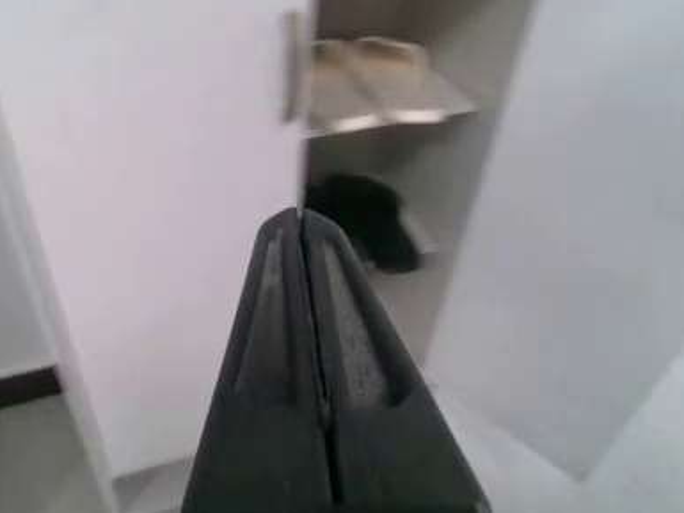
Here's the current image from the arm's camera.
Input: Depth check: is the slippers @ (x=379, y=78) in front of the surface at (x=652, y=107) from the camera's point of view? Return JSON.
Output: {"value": false}
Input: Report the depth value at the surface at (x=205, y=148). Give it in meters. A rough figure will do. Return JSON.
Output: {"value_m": 0.49}
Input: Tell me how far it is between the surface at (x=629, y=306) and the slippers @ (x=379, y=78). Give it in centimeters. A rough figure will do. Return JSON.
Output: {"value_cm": 33}
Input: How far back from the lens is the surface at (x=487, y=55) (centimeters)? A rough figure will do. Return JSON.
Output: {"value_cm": 60}
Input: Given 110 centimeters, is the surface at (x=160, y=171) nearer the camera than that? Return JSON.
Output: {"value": true}
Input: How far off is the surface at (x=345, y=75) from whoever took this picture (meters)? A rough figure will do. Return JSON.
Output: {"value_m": 0.61}
